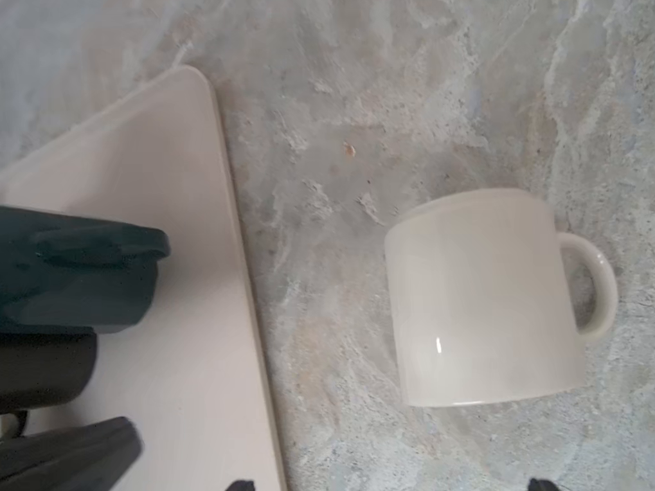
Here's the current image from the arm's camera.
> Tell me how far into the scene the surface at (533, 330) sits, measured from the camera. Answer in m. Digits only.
0.181
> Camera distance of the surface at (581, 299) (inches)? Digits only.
8.7
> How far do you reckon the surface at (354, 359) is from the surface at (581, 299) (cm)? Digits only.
14.3
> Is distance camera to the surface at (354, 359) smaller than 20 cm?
nope
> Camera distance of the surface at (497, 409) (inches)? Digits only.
9.3
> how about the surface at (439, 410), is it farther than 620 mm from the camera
nope
